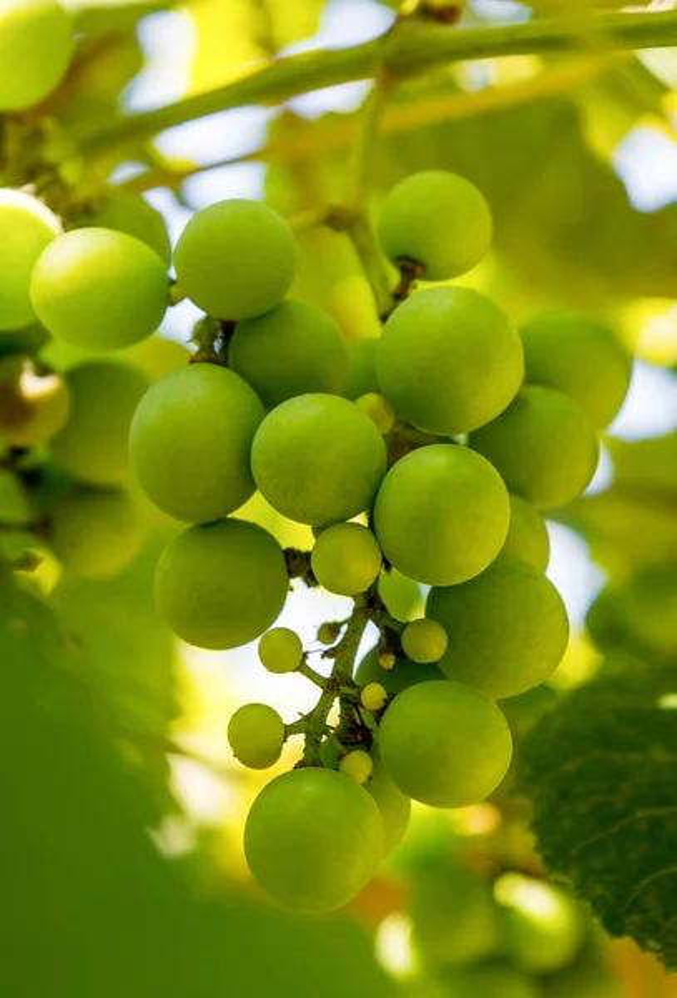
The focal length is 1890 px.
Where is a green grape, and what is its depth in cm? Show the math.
Pixel: (197, 441)
Edges: (188, 521), (205, 365)
Size in the image = sqrt((205 - 188)^2 + (521 - 365)^2) = 157 px
True size: about 1.8 cm
Depth = focal length * true size / size in the image = 1890 * 1.8 / 157 = 21.7 cm
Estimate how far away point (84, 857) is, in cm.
13.6
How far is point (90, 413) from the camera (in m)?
0.282
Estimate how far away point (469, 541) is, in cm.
20.3
